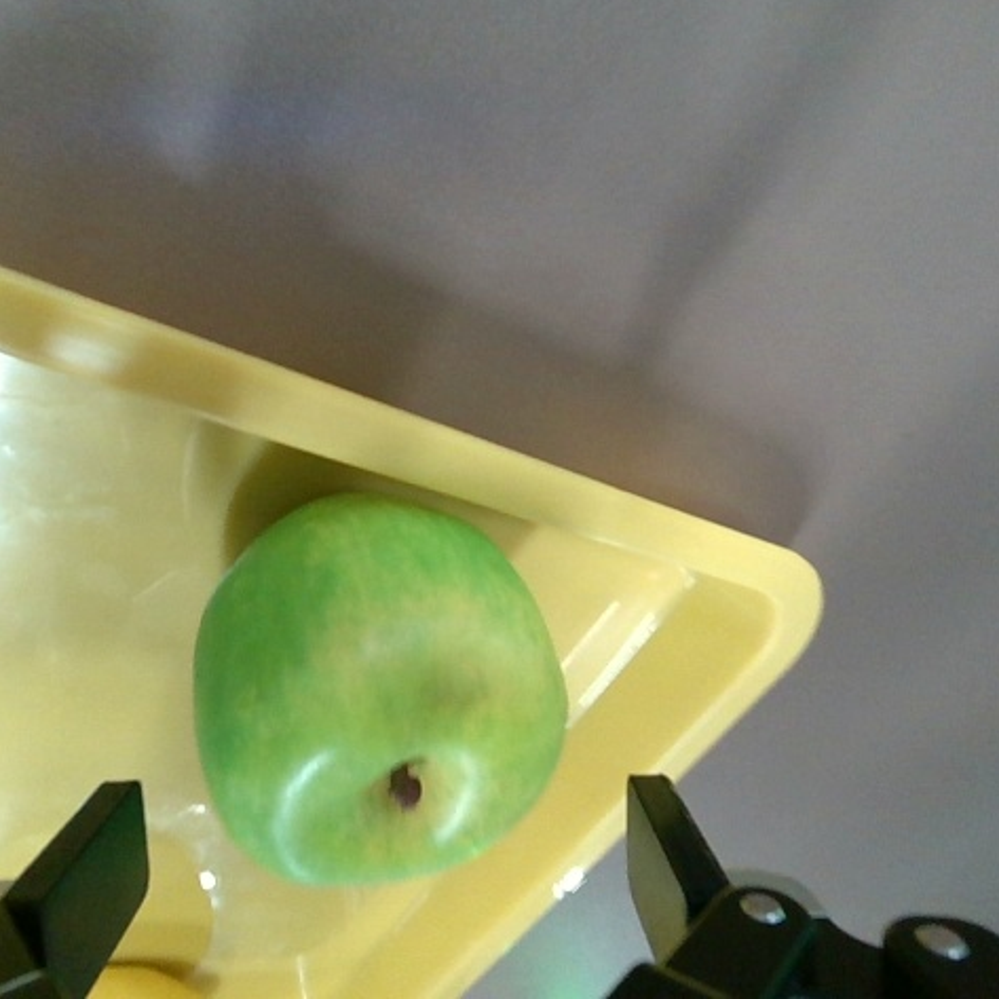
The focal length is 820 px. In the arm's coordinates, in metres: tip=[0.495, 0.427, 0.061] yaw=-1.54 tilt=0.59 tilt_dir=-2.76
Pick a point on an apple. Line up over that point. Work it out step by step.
Apple: pixel (383, 708)
Spot straight below the gripper: (388, 792)
Error right in the image ≈ 0.001 m
Error up in the image ≈ 0.022 m
Image right, in the arm's axes = (cos(yaw), sin(yaw)) = (cos(-1.54), sin(-1.54)) = (0.031, -1.000)
Image up, in the arm's axes = (-sin(yaw), cos(yaw)) = (1.000, 0.031)
Move = error right × image right + error up × image up = 0.001 × (0.031, -1.000) + 0.022 × (1.000, 0.031) = (0.022, 0.000) m
New position = tip + move = (0.495, 0.427) + (0.022, 0.000) = (0.517, 0.427) m
Length of the move = √(0.022² + 0.000²) = 0.022 m
Lined up already (within 0.02 m)? 0.022 ≥ 0.02, so no
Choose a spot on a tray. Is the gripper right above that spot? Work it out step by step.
Tray: pixel (17, 472)
Spot straight below the gripper: (388, 792)
Error right in the image ≈ -0.066 m
Error up in the image ≈ 0.047 m
Image right, in the arm's axes = (cos(yaw), sin(yaw)) = (cos(-1.54), sin(-1.54)) = (0.031, -1.000)
Image up, in the arm's axes = (-sin(yaw), cos(yaw)) = (1.000, 0.031)
Move = error right × image right + error up × image up = -0.066 × (0.031, -1.000) + 0.047 × (1.000, 0.031) = (0.045, 0.067) m
New position = tip + move = (0.495, 0.427) + (0.045, 0.067) = (0.540, 0.494) m
Length of the move = √(0.045² + 0.067²) = 0.081 m
Lined up (within 0.02 m)? 0.081 ≥ 0.02, so no
